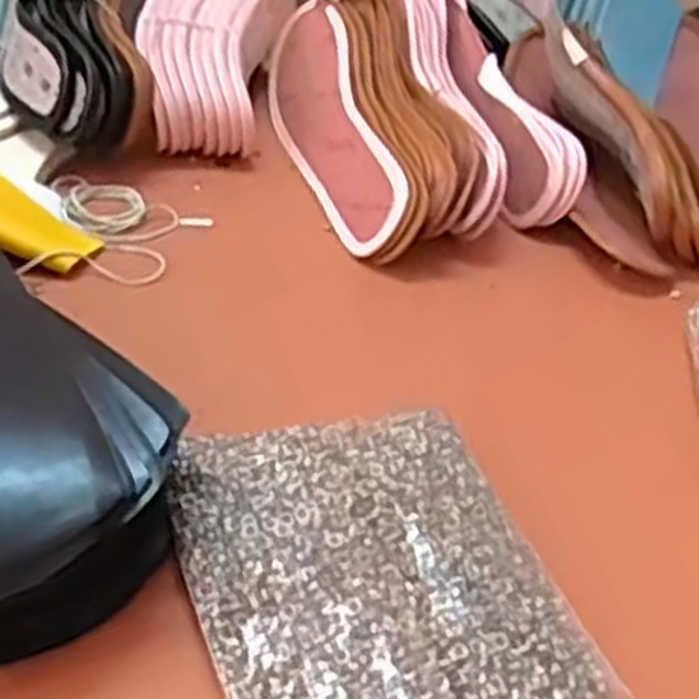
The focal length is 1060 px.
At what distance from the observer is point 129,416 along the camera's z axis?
0.375 meters

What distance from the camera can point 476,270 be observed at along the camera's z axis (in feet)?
2.013

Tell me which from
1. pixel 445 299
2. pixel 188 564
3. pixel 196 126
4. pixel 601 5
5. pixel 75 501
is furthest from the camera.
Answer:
pixel 601 5

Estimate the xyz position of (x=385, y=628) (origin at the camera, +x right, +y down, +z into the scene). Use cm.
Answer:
(1.3, 9.8, 36.8)

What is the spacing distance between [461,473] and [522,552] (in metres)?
0.040

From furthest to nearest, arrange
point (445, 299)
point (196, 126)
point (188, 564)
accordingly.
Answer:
1. point (196, 126)
2. point (445, 299)
3. point (188, 564)

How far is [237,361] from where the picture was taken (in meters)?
0.511

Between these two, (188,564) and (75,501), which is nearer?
(75,501)

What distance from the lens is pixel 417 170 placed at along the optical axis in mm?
594

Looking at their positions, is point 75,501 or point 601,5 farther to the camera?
point 601,5

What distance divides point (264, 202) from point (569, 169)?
0.583ft

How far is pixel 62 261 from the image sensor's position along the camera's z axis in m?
0.551

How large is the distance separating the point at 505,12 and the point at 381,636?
1.711 ft

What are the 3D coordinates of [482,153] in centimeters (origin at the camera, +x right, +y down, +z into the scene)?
(7.4, -10.8, 60.2)

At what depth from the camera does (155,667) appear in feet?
1.197

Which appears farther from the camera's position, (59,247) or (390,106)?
(390,106)

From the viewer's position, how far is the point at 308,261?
59.5 cm

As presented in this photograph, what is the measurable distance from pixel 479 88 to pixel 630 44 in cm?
12.6

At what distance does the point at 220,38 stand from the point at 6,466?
0.408 metres

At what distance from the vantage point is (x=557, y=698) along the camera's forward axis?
37.2cm

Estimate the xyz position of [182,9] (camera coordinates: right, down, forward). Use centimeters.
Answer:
(-10.8, -21.9, 69.4)

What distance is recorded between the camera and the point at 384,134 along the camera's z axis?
24.30 inches

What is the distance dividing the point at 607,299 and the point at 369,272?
0.134 m
